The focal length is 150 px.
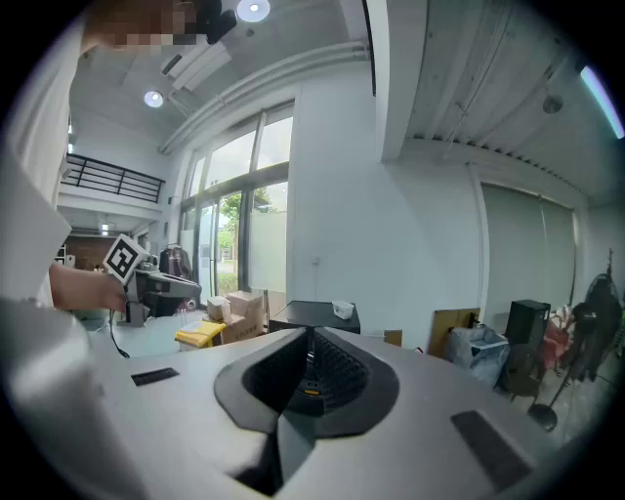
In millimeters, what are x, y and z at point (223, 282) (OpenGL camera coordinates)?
(-1787, -599, -2656)

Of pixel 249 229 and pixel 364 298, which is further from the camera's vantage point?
pixel 249 229

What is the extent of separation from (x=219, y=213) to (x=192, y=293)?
321.6 centimetres

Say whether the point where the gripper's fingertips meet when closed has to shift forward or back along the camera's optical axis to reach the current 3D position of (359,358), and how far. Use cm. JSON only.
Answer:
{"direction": "back", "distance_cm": 3.7}

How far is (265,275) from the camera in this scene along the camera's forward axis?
2.346 metres

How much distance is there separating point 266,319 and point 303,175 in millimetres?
2216

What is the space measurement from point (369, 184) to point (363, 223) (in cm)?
48.1

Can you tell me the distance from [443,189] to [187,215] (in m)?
5.330

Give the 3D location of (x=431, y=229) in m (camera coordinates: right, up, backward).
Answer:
(1.298, 0.261, -1.358)

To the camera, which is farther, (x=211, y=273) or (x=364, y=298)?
(x=211, y=273)

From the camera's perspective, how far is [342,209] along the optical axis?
65.34 inches

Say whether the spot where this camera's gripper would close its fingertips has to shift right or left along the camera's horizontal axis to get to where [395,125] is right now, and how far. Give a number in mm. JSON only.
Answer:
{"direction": "right", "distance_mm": 718}

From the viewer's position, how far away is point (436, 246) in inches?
52.57

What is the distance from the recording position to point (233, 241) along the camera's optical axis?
259.3cm

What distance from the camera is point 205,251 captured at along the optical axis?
9.349ft

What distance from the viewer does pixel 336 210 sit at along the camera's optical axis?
5.513ft

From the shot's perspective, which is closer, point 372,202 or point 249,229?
point 372,202

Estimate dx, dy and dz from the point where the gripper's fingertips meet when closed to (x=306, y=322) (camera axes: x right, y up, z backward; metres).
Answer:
(-0.036, -0.401, -0.798)

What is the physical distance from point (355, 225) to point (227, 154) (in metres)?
3.465

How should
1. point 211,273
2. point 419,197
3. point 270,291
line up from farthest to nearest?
point 211,273 > point 270,291 > point 419,197

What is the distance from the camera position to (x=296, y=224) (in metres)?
1.826

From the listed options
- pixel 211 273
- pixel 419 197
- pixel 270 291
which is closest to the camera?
pixel 419 197

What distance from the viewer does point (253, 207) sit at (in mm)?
2524

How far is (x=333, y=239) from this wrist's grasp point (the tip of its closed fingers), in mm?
1603

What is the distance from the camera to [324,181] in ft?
5.691

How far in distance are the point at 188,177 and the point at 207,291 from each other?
3466mm

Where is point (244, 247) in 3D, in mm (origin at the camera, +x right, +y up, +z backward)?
(-1186, 90, -2436)
